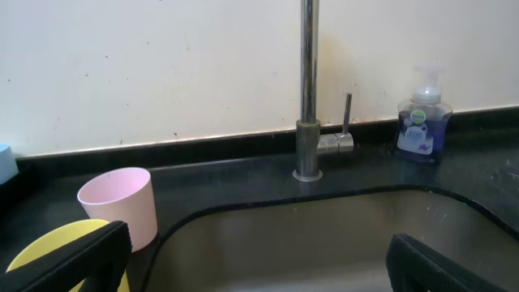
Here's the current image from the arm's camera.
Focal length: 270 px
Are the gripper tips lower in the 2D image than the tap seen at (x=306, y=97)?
yes
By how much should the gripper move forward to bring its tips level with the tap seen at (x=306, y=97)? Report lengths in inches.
14.4 inches
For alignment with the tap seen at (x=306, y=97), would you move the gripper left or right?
right
